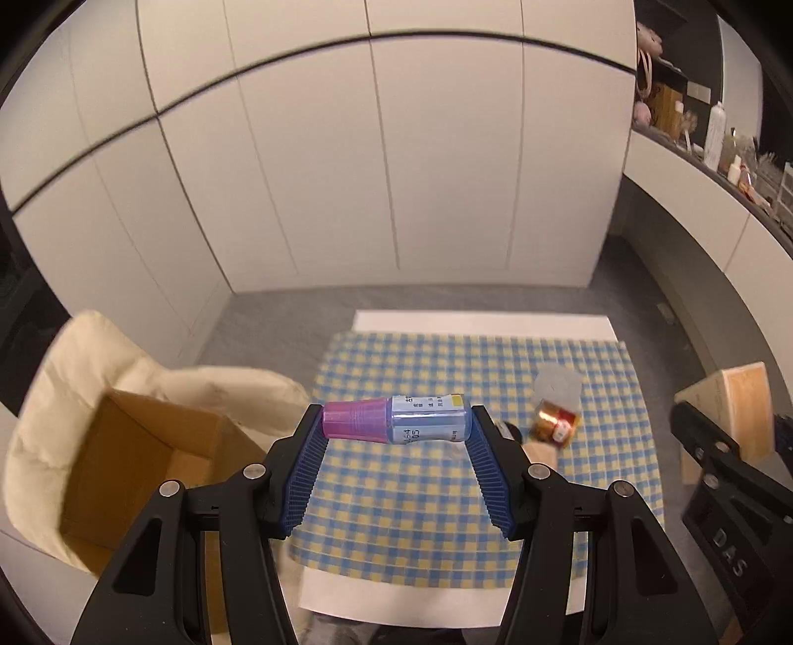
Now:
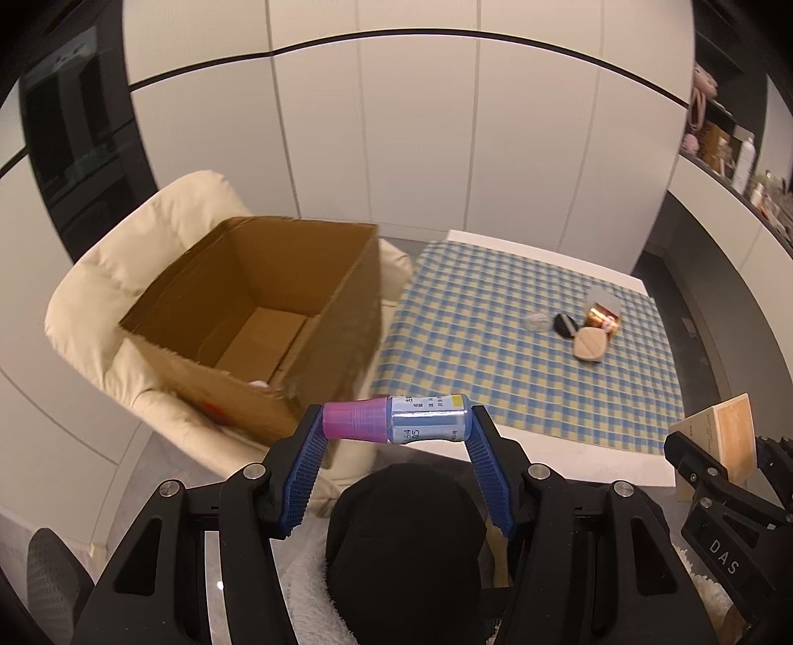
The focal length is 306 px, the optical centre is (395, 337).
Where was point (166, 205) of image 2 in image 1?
[58, 368]
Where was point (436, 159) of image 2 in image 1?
[350, 195]
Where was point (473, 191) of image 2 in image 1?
[398, 222]
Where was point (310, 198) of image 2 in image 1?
[231, 260]
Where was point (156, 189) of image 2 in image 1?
[65, 311]
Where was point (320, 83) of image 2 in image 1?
[211, 136]
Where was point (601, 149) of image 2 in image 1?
[540, 143]
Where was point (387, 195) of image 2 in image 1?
[307, 244]
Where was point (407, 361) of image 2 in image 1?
[314, 527]
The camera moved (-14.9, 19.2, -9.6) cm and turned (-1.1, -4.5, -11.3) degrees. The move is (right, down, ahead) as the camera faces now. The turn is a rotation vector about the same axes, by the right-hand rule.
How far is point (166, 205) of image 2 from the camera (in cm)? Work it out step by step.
Match in image 1: (58, 368)
Lens distortion: too large to triangulate
Depth ≈ 44.4 cm
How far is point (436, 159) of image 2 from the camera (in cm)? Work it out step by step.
Match in image 1: (350, 195)
Lens distortion: too large to triangulate
Depth ≈ 111.1 cm
